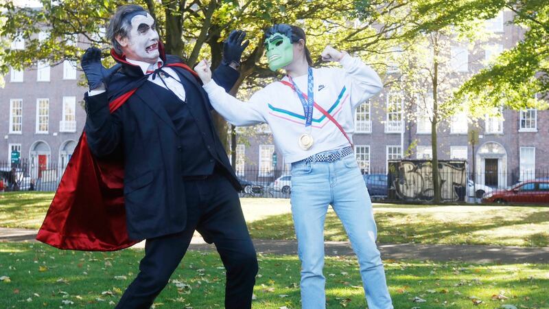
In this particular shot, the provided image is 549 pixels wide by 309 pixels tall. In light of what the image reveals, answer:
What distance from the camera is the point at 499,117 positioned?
2505 centimetres

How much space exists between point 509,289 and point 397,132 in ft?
138

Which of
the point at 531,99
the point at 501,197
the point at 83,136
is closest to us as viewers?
the point at 83,136

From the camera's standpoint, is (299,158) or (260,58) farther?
(260,58)

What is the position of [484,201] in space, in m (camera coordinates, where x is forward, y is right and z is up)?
(31.06, 9.72, -2.17)

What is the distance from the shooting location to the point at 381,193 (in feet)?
111

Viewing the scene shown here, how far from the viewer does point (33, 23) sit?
18562 millimetres

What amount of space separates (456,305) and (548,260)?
6.17 m

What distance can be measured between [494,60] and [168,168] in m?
21.3

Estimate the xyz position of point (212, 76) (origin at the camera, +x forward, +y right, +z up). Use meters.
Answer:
(4.81, -0.44, 0.56)

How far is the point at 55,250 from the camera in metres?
11.0

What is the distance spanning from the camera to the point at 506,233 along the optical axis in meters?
15.8

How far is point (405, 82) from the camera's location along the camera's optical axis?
28.7 metres

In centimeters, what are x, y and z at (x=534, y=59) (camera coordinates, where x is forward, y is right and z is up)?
(1691, 653, 239)

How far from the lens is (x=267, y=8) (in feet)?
41.0

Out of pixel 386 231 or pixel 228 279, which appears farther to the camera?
pixel 386 231

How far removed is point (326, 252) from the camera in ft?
42.5

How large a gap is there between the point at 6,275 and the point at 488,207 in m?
16.3

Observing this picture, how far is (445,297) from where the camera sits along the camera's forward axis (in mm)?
6848

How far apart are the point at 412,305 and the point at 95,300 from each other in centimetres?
303

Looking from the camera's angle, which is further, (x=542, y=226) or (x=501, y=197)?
(x=501, y=197)

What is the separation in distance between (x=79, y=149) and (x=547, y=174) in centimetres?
3255

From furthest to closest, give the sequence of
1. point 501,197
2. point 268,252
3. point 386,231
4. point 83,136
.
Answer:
point 501,197, point 386,231, point 268,252, point 83,136
